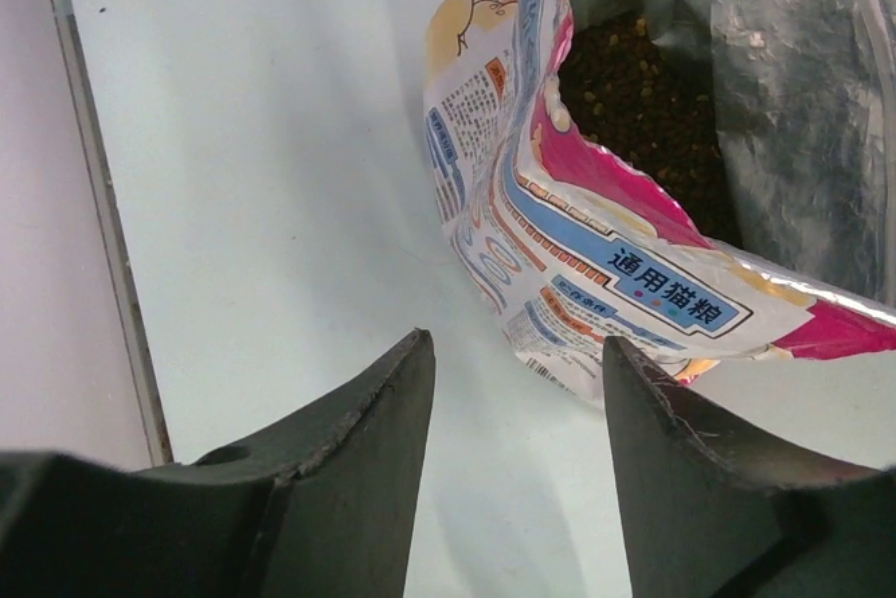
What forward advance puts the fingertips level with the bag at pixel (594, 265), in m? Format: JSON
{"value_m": 0.069}
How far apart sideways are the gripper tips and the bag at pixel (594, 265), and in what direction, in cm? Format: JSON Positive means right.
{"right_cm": 3.2}
